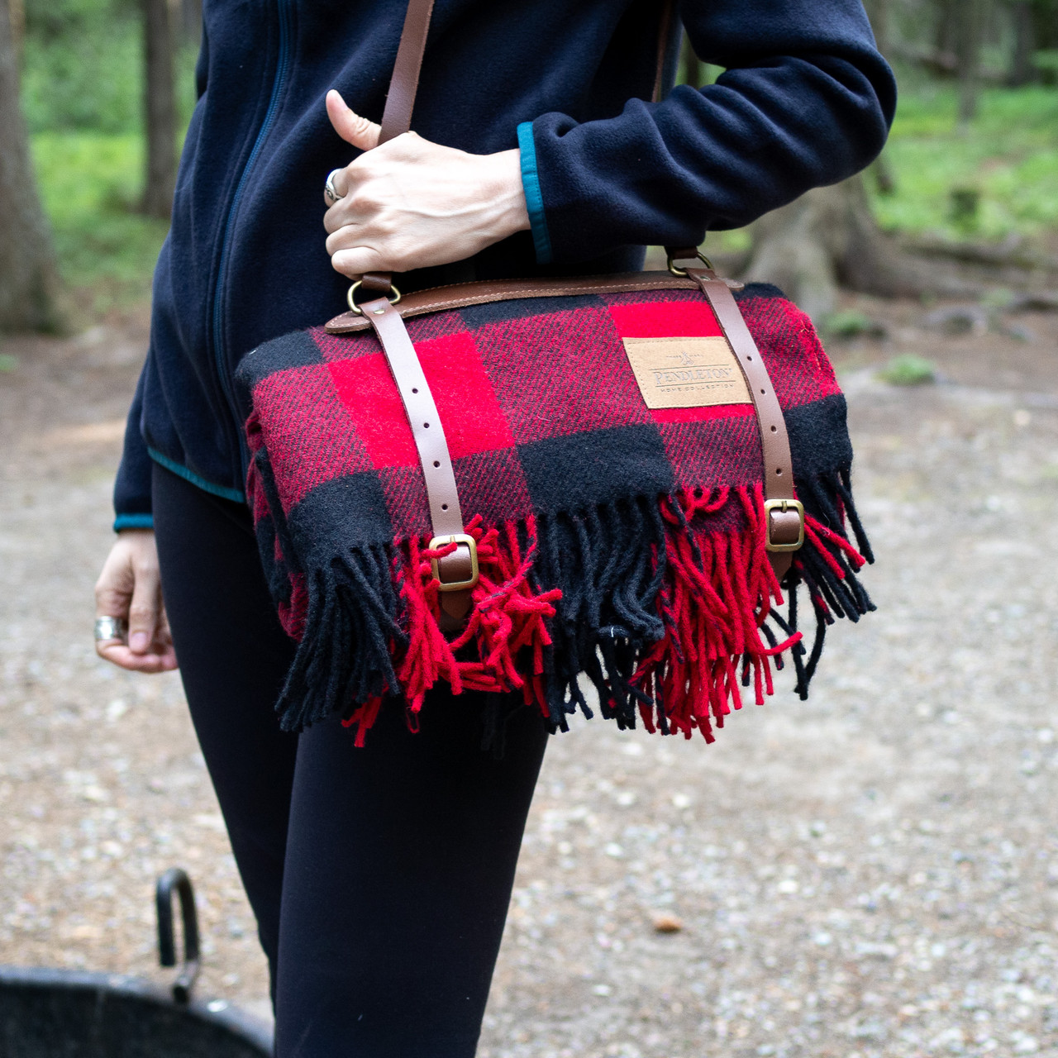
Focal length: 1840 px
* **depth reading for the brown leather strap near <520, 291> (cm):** 110.9
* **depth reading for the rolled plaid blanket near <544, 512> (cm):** 104.0
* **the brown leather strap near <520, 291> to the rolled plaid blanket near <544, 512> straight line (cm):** 15.1
